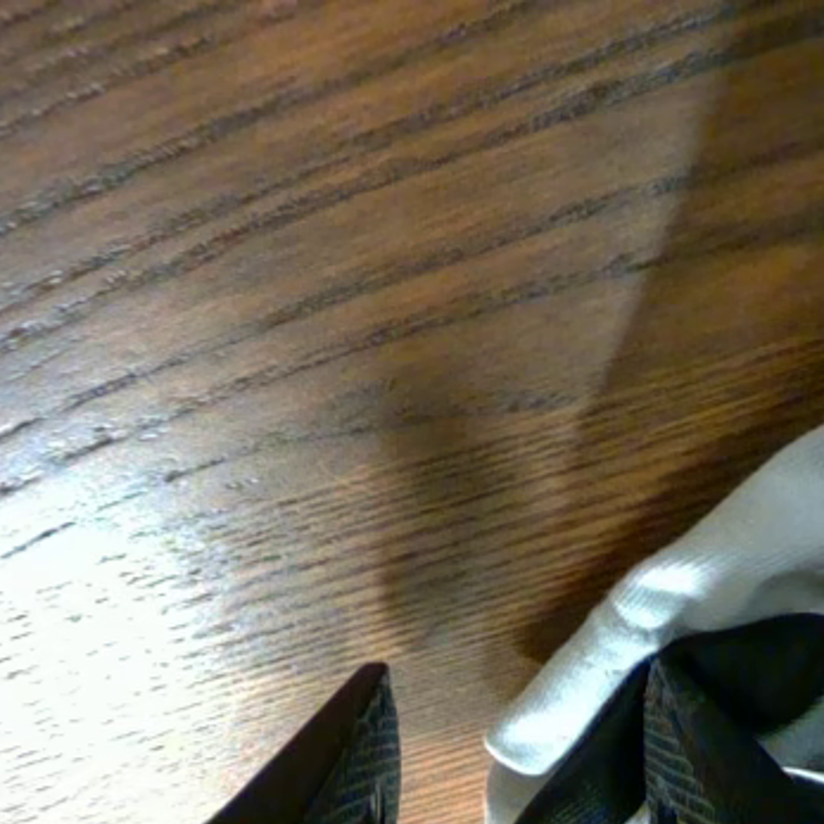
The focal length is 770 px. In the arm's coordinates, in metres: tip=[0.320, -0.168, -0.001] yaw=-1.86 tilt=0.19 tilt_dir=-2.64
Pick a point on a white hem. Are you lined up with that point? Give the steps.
White hem: at (573, 699)
Where the gripper would land: (515, 667)
Error right in the image ~ 0.007 m
Error up in the image ~ -0.001 m
Image right, in the arm's axes = (cos(yaw), sin(yaw)) = (cos(-1.86), sin(-1.86)) = (-0.285, -0.958)
Image up, in the arm's axes = (-sin(yaw), cos(yaw)) = (0.958, -0.285)
Move = error right * image right + error up * image up = 0.007 * (-0.285, -0.958) + (-0.001) * (0.958, -0.285) = (-0.003, -0.006) m
Target = tip + move = (0.320, -0.168) + (-0.003, -0.006) = (0.317, -0.174) m
Distance to move = sqrt((-0.003)**2 + (-0.006)**2) = 0.007 m
Lined up (within 0.02 m)? 0.007 < 0.02, so yes
